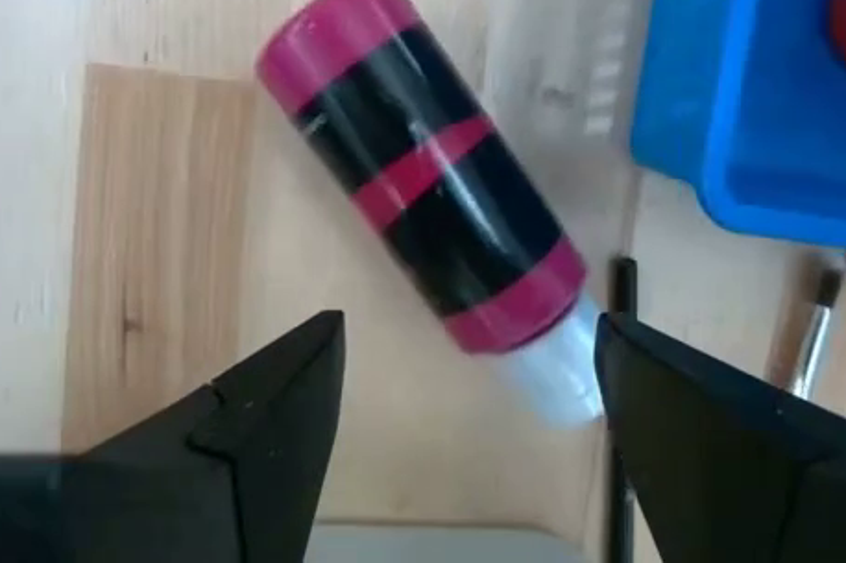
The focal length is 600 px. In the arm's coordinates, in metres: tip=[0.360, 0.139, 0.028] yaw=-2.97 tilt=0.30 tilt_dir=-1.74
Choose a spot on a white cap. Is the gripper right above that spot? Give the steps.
White cap: at (549, 366)
Going straight down, the gripper lands at: (465, 325)
Gap right in the image: about 0.019 m
Gap up in the image: about -0.010 m
Image right, in the arm's axes = (cos(yaw), sin(yaw)) = (cos(-2.97), sin(-2.97)) = (-0.985, -0.171)
Image up, in the arm's axes = (-sin(yaw), cos(yaw)) = (0.171, -0.985)
Move = gap right * image right + gap up * image up = 0.019 * (-0.985, -0.171) + (-0.010) * (0.171, -0.985) = (-0.020, 0.007) m
Goal = tip + move = (0.360, 0.139) + (-0.020, 0.007) = (0.340, 0.146) m
Distance to move = sqrt((-0.020)^2 + 0.007^2) = 0.021 m
Lined up (within 0.02 m)? 0.021 >= 0.02, so no
